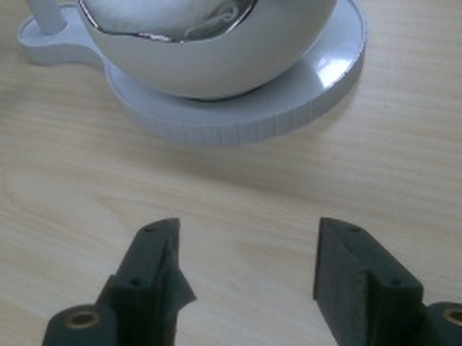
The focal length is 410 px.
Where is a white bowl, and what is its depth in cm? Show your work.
Location: (217, 67)
Edges: (101, 50), (306, 50)
Span in pixels = 306 − 101 = 205 px
Real span ≈ 9.9 cm
Distance from the camera = focal length × real span ÷ span in pixels = 410 × 9.9 ÷ 205 = 19.8 cm
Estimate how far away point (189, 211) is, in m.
0.206
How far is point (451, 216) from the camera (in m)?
0.180
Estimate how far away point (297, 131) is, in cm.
22.3
